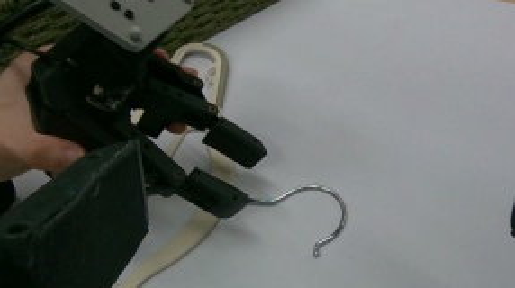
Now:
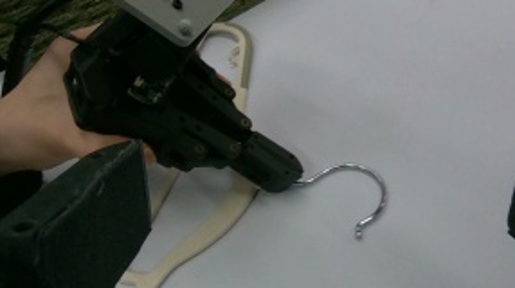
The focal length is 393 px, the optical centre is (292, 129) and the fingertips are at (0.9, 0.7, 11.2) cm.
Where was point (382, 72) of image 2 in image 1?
[348, 93]
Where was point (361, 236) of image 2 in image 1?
[318, 255]
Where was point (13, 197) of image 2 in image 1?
out of view
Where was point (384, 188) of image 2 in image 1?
[344, 208]
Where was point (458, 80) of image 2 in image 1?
[419, 100]
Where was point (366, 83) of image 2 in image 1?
[333, 103]
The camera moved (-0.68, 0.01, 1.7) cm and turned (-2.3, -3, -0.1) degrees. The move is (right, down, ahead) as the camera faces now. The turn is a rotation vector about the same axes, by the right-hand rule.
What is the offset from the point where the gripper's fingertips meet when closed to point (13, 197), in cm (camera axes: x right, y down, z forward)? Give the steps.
Match in image 1: out of view, so can't triangulate
Depth ≈ 25.7 cm
Right of the camera ≈ -18.5 cm
Down from the camera ≈ 4.5 cm
From the fingertips = (right, down, depth) − fingertips = (-18.5, 4.5, 25.7) − (0.9, 0.7, 11.2) = (-19.4, 3.8, 14.5) cm
Between the fingers? no
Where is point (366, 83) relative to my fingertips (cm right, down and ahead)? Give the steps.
Match in image 1: (333, 103)
Lens distortion: small
Corrected for the turn = (333, 103) rotated by (2.3, 3, 0.1) degrees = (354, 87)
Parallax in x = 354 − 366 = -12 px
Pixels from centre = 354 − 292 = 62 px
Depth = (focal length × move right − pixels from centre × move ahead) / parallax = (393 × (-0.68) − 62 × 1.7) / (-12) = (-267.24 − 105.4) / (-12) = -372.64 / (-12) = 31.1 cm
Right of the camera = (x − centre x) × depth / focal length = (366 − 292) × 31.1 / 393 = 5.9 cm
Down from the camera = (y − centre y) × depth / focal length = (83 − 129) × 31.1 / 393 = -3.6 cm
From the fingertips = (right, down, depth) − fingertips = (5.9, -3.6, 31.1) − (0.9, 0.7, 11.2) = (5.0, -4.3, 19.9) cm
Between the fingers? no
